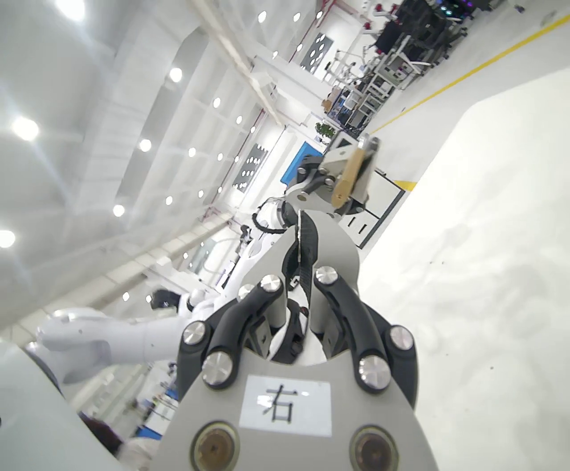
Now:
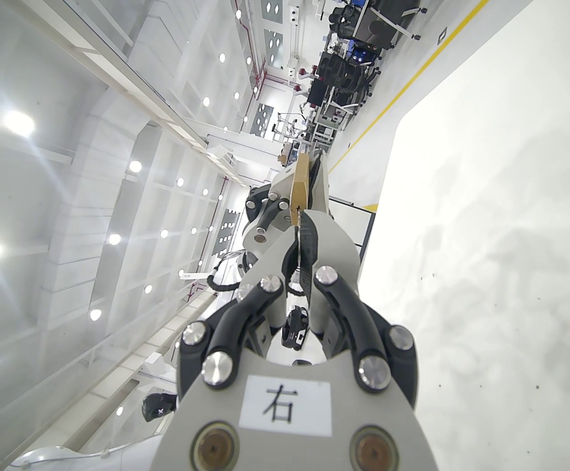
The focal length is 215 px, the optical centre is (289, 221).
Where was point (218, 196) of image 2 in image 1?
[251, 127]
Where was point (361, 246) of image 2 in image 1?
[380, 217]
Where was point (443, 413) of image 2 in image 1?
hidden
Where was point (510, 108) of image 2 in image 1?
out of view
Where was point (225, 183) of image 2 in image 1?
[260, 116]
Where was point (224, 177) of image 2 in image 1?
[261, 109]
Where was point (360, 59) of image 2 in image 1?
[449, 13]
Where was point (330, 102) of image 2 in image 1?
[399, 53]
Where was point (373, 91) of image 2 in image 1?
[451, 54]
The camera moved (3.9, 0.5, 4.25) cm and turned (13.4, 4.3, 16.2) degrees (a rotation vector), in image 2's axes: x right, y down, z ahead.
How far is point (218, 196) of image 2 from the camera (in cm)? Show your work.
Same point in image 1: (251, 127)
Lens distortion: small
With the camera's turn undone = (251, 127) rotated by (-13.4, -4.3, -16.2) degrees = (220, 196)
Parallax in x = 220 - 218 = 2 px, too small to triangulate
Depth by eye: about 644.2 cm
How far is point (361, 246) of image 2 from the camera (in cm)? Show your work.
Same point in image 1: (380, 217)
Lens distortion: small
With the camera's turn undone = (380, 217) rotated by (-13.4, -4.3, -16.2) degrees = (365, 244)
Parallax in x = 365 - 361 = 4 px, too small to triangulate
Depth by eye: about 221.5 cm
